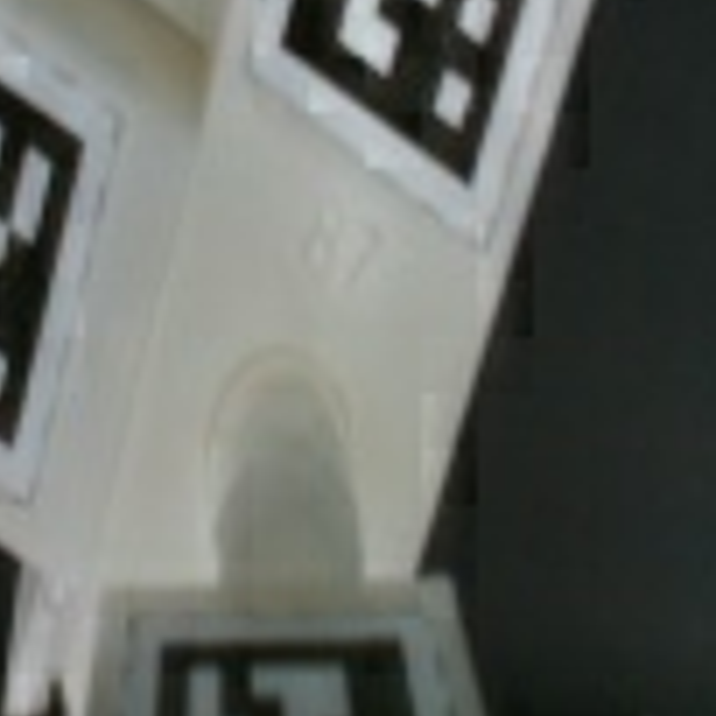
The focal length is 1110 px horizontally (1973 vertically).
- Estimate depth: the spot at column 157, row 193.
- About 10.5 cm.
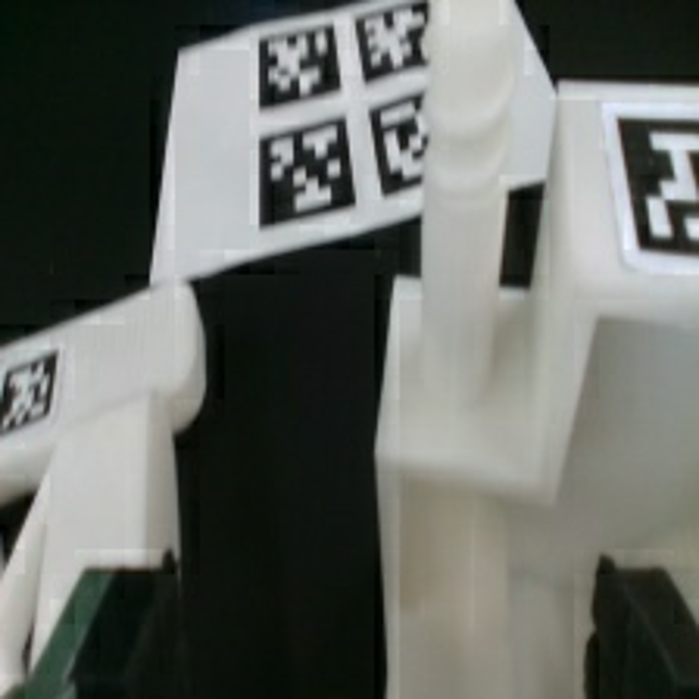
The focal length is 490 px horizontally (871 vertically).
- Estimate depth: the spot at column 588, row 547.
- About 14.8 cm.
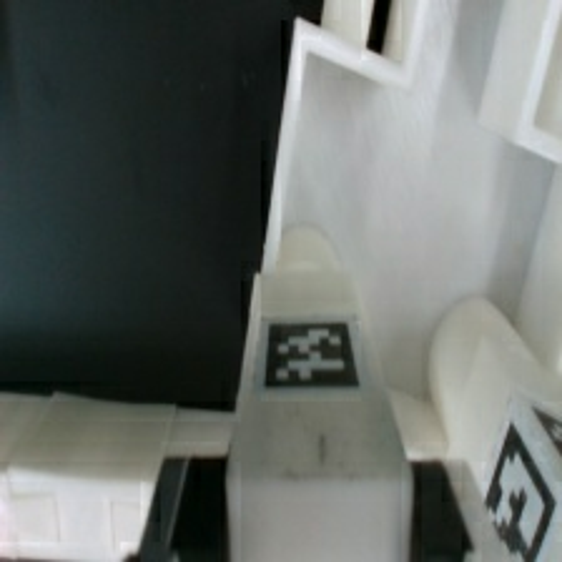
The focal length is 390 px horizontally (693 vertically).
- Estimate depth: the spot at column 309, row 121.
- About 14.7 cm.
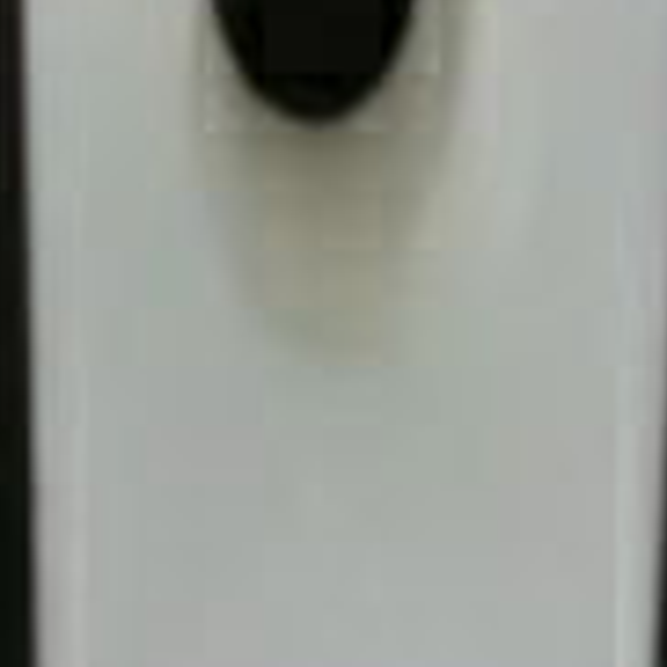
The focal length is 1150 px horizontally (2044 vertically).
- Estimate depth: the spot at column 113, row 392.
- About 5.4 cm.
